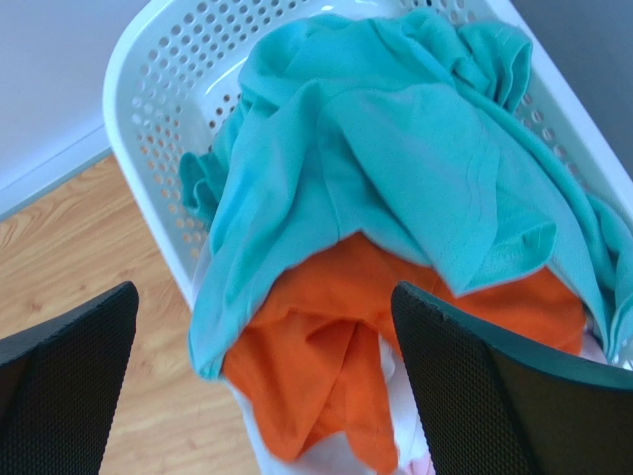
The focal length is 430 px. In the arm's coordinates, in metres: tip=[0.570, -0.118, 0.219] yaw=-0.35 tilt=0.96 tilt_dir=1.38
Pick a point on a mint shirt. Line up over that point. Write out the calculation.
Mint shirt: pixel (387, 149)
Going straight down, the gripper lands at: (295, 278)
Offset right in the picture ≈ 0.045 m
Offset up in the picture ≈ 0.063 m
Picture right, in the arm's axes = (cos(yaw), sin(yaw)) = (cos(-0.35), sin(-0.35)) = (0.939, -0.343)
Picture up, in the arm's axes = (-sin(yaw), cos(yaw)) = (0.343, 0.939)
Move = offset right · picture right + offset up · picture up = 0.045 · (0.939, -0.343) + 0.063 · (0.343, 0.939) = (0.064, 0.044) m
Goal = tip + move = (0.570, -0.118) + (0.064, 0.044) = (0.634, -0.074) m
Distance to move = √(0.064² + 0.044²) = 0.078 m
Lined up before moving (within 0.02 m)? 0.078 ≥ 0.02, so no
